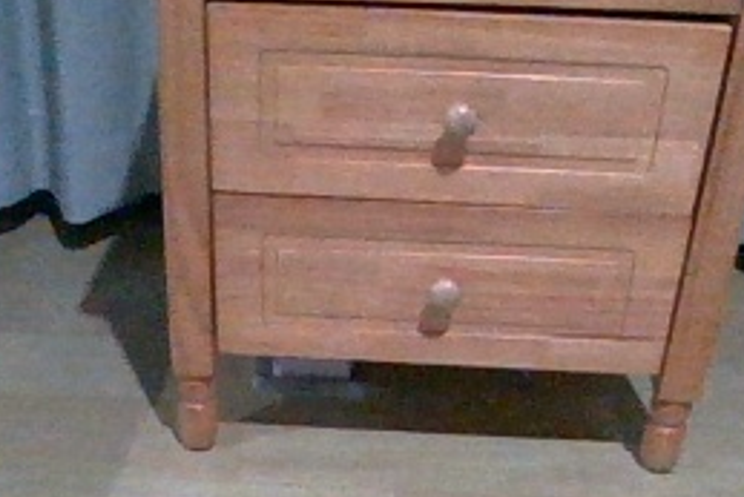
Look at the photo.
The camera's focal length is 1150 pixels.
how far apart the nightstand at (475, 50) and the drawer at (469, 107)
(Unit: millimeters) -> About 41 millimeters, straight-line.
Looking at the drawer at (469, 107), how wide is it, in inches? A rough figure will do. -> About 5 inches across.
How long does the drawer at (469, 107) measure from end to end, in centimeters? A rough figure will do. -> Around 37 centimeters, longest side.
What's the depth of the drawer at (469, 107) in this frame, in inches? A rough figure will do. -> About 33 inches.
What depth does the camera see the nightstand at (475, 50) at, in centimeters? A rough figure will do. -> 82 centimeters from the camera.
